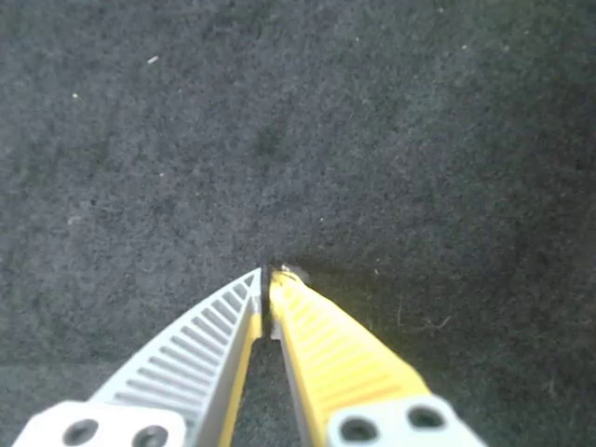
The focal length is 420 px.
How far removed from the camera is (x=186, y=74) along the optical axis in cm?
11.8

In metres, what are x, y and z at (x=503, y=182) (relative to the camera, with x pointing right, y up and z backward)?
(0.060, 0.010, -0.118)

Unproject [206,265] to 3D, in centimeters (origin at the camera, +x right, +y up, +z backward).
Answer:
(-2.4, -1.4, -12.6)

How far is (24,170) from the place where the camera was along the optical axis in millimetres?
125

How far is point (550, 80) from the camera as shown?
11.3cm

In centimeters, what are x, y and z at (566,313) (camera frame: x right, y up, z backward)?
(8.0, -2.7, -12.2)

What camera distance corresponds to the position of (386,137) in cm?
11.7

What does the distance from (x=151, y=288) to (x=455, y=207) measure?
9.2cm

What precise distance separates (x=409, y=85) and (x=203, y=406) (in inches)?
3.66

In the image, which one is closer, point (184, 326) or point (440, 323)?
point (184, 326)

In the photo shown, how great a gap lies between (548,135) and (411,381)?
0.079m

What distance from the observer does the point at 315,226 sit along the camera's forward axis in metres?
0.122

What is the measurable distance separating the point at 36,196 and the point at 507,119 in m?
0.136

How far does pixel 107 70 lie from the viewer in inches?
4.70

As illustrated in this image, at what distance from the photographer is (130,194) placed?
0.124 metres

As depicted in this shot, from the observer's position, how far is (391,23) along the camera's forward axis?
0.113 meters

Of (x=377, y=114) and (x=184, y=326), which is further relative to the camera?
(x=377, y=114)

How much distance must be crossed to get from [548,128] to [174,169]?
0.104 meters

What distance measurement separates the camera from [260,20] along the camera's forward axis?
0.376 ft

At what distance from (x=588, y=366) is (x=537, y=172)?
0.060 m
